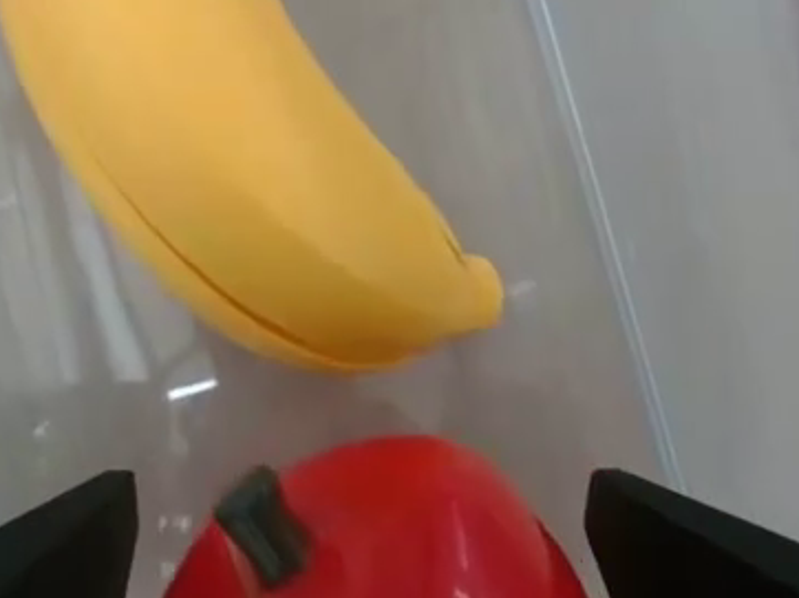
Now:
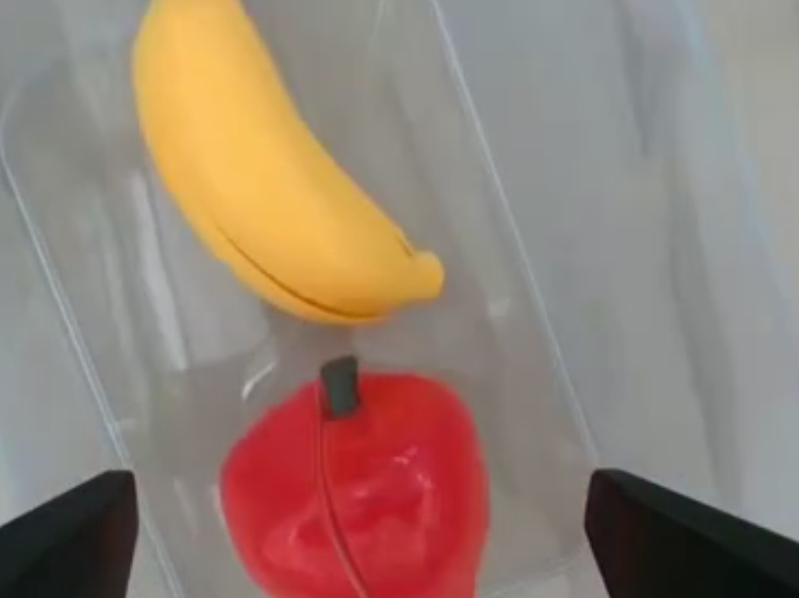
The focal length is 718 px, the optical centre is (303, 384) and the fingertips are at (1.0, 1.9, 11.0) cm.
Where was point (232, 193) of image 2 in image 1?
[158, 138]
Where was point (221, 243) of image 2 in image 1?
[133, 225]
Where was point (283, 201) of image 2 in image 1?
[260, 154]
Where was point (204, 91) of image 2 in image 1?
out of view
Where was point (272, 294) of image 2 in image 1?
[219, 311]
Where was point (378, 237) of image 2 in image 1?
[411, 232]
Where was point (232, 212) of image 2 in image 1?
[152, 178]
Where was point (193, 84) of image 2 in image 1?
out of view
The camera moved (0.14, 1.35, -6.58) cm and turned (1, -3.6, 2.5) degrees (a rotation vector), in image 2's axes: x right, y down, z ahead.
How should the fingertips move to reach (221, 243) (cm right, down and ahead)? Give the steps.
Match in image 1: (133, 225)
Lens distortion: small
With the camera's turn undone = (133, 225) rotated by (-1, 3.6, -2.5) degrees = (174, 247)
Shift in x = 174 - 221 = -47 px
Pixels from centre = 174 - 303 = -129 px
Depth = (focal length * move right - pixels from centre * move ahead) / shift = (718 * 0.14 - (-129) * (-6.58)) / (-47) = (100.52 - 848.82) / (-47) = -748.3 / (-47) = 15.9 cm
Right of the camera = (x - centre x) * depth / focal length = (221 - 303) * 15.9 / 718 = -1.8 cm
Down from the camera = (y - centre y) * depth / focal length = (243 - 384) * 15.9 / 718 = -3.1 cm
Offset = (right, down, depth) - fingertips = (-1.8, -3.1, 15.9) - (1.0, 1.9, 11.0) = (-2.8, -5.0, 4.9) cm
Would closing now pinch that exact spot? no
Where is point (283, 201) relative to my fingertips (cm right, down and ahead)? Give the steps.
Match in image 1: (260, 154)
Lens distortion: small
With the camera's turn undone = (260, 154) rotated by (-1, 3.6, -2.5) degrees = (296, 169)
Shift in y = 169 - 201 = -32 px
Pixels from centre = 169 - 384 = -215 px
Depth = (focal length * move down - pixels from centre * move ahead) / shift = (718 * 1.35 - (-215) * (-6.58)) / (-32) = (969.3 - 1414.7) / (-32) = -445.4 / (-32) = 13.9 cm
Right of the camera = (x - centre x) * depth / focal length = (283 - 303) * 13.9 / 718 = -0.4 cm
Down from the camera = (y - centre y) * depth / focal length = (201 - 384) * 13.9 / 718 = -3.5 cm
Offset = (right, down, depth) - fingertips = (-0.4, -3.5, 13.9) - (1.0, 1.9, 11.0) = (-1.4, -5.4, 2.9) cm
Would closing now pinch that exact spot? no
